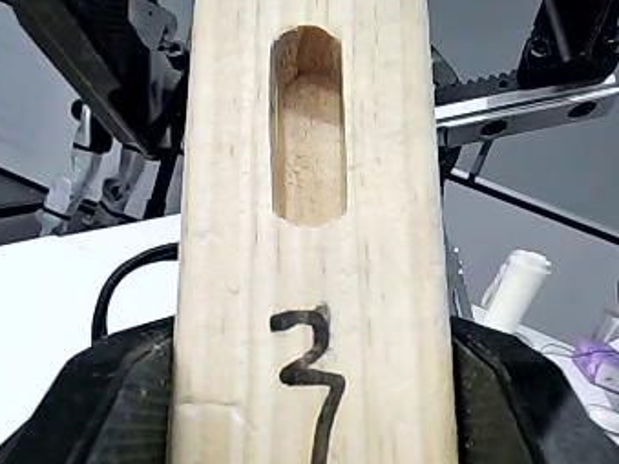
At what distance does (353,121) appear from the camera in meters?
0.089

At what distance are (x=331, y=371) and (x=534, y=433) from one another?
0.091 ft

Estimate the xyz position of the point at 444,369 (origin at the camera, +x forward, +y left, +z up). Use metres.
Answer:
(0.075, -0.019, -0.019)

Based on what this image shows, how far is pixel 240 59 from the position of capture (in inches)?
3.63

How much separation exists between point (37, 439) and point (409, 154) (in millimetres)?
63

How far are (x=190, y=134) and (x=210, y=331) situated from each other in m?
0.032

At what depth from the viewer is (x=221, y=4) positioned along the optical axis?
97 millimetres

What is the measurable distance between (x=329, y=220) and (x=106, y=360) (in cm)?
3.8

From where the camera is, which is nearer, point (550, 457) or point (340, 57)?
point (550, 457)

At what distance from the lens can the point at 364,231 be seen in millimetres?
82

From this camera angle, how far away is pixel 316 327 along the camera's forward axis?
0.077m

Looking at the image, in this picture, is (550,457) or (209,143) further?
(209,143)

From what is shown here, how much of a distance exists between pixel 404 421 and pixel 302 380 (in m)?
0.015

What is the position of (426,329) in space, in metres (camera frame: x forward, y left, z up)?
(0.077, -0.017, -0.014)

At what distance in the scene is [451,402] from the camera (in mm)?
75

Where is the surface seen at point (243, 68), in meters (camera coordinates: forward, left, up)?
(0.092, 0.010, 0.026)

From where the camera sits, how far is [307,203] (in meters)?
0.089

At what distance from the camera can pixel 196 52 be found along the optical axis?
0.308 feet

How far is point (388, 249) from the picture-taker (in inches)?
3.17

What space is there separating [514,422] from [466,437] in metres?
0.015
